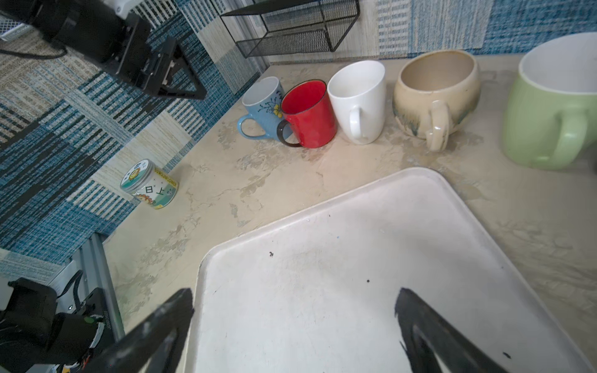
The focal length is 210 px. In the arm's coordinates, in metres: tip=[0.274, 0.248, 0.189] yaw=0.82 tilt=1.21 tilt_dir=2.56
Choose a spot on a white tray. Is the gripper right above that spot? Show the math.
White tray: at (355, 258)
Where the gripper would land: (360, 344)
Offset right in the picture ≈ 0.011 m, after correcting for the viewing angle (in raw pixels, the point is left of the landing spot)
Offset up in the picture ≈ 0.082 m
Picture right, in the arm's axes = (cos(yaw), sin(yaw)) = (cos(0.82), sin(0.82)) = (0.682, 0.731)
Picture up, in the arm's axes = (-sin(yaw), cos(yaw)) = (-0.731, 0.682)
Move = offset right × picture right + offset up × picture up = 0.011 × (0.682, 0.731) + 0.082 × (-0.731, 0.682) = (-0.052, 0.064) m
Goal = tip + move = (0.274, 0.248) + (-0.052, 0.064) = (0.222, 0.312) m
Length of the move = √((-0.052)² + 0.064²) = 0.082 m
Lined up (within 0.02 m)? 0.082 ≥ 0.02, so no
